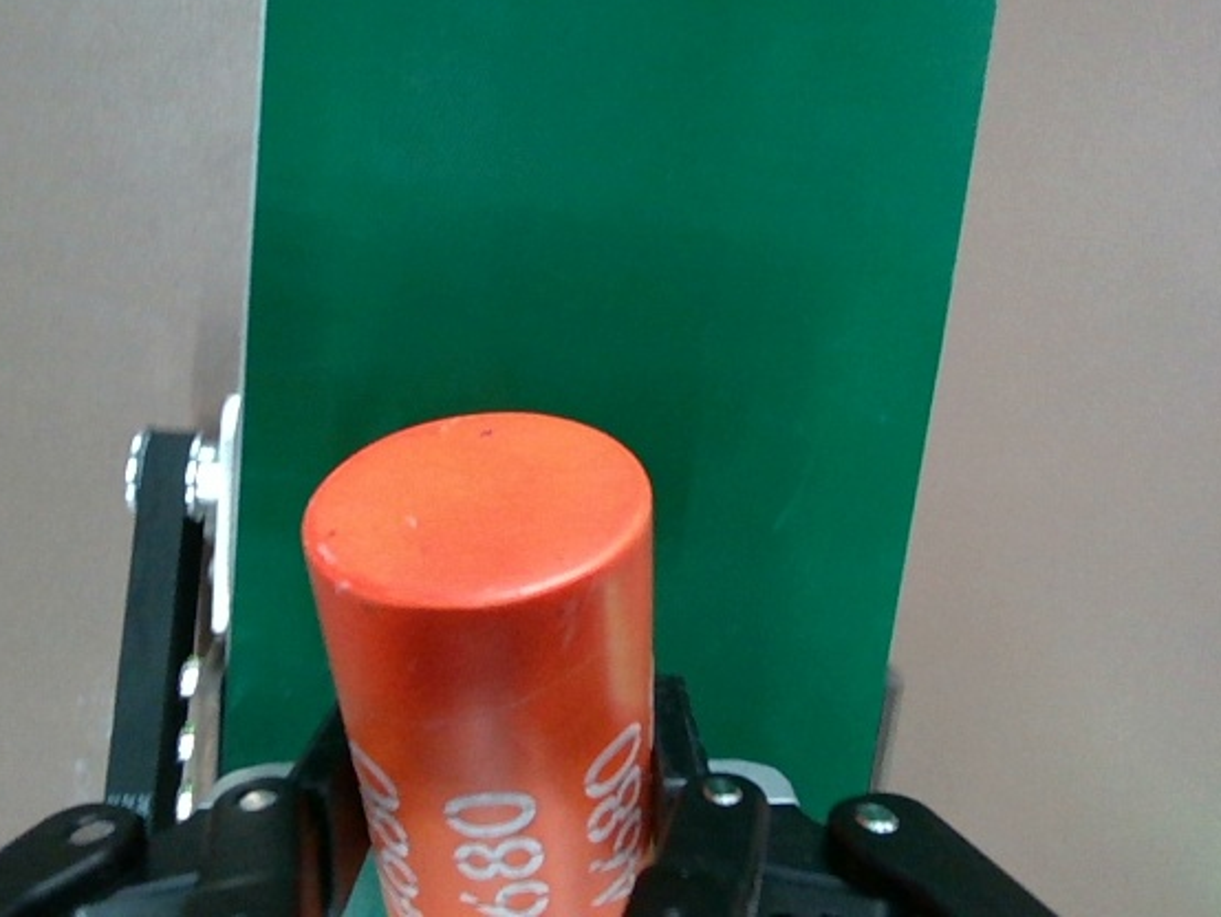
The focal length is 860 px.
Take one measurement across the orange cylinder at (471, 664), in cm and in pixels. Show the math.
True size ≈ 4.2 cm
Opposite edges: (331, 664), (651, 664)
Apparent size = 651 − 331 = 320 px
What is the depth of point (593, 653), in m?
0.103
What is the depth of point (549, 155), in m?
0.166
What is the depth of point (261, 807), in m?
0.113
